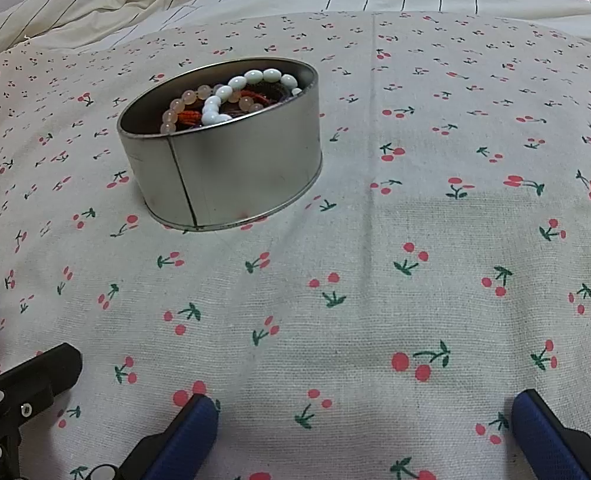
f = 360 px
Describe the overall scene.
A round metal container with beaded strands inside rests on a pale cloth with a small red and green print. Dark gripper parts show along the lower edge, and more light fabric lies in the background.
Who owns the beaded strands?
The photo can't tell us who owns them.
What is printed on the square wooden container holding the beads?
The container holding the beads is a round, plain metal tin, not a square wooden one.
Can you tell me which is farther away, pixel (341, 414) or pixel (561, 444)?
Pixel (341, 414) is further away.
the depth at pixel (325, 373)? Answer in m. Round it.
It's roughly 0.10 meters from the lens.
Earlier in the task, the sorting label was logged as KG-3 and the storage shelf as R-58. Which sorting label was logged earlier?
KG-3
Measure how far the cherry-print cloth at (421, 286) and the round silver tin at (228, 168) are from each other. Answer in m. Round it.
Roughly 0.09 meters in a straight line.
Which one's further back, the cherry-print cloth at (421, 286) or the round silver tin at (228, 168)?
The round silver tin, by depth.
